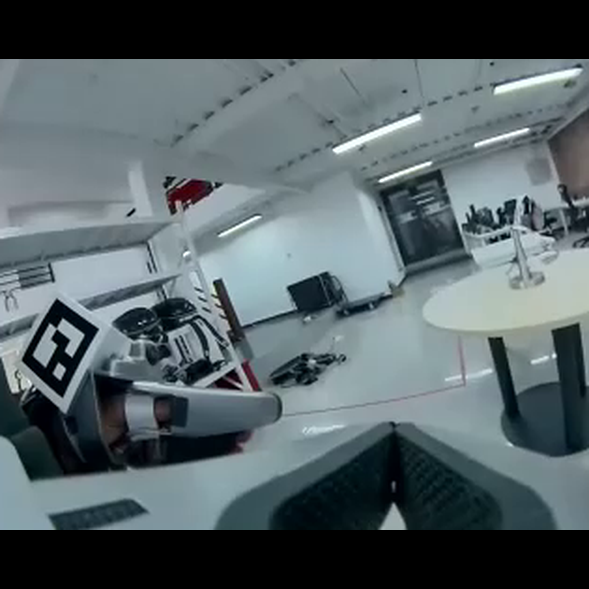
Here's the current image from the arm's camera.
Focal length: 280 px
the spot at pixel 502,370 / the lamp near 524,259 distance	0.6m
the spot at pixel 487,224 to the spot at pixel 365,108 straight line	2.7m
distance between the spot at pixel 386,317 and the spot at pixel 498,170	4.2m
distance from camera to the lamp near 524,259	0.8m
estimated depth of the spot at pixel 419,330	3.1m
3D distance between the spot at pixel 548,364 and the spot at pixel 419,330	1.8m
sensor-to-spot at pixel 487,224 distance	3.8m
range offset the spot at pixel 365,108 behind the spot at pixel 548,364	2.0m
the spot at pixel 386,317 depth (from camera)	4.3m
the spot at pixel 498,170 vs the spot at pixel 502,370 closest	the spot at pixel 502,370
